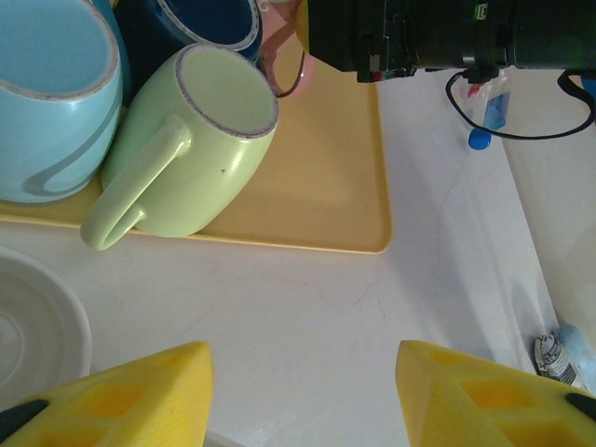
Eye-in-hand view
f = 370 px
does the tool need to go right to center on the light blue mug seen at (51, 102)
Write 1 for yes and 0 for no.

0

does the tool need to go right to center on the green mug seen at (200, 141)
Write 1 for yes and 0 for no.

0

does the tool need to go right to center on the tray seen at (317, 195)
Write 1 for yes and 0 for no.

1

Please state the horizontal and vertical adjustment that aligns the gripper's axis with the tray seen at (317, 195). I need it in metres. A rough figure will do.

right 0.01 m, down 0.06 m

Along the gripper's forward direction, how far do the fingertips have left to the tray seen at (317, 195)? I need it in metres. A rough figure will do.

0.26 m

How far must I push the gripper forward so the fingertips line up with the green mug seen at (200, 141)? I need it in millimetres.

99 mm

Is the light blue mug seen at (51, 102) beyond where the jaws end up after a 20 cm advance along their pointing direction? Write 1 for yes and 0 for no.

0

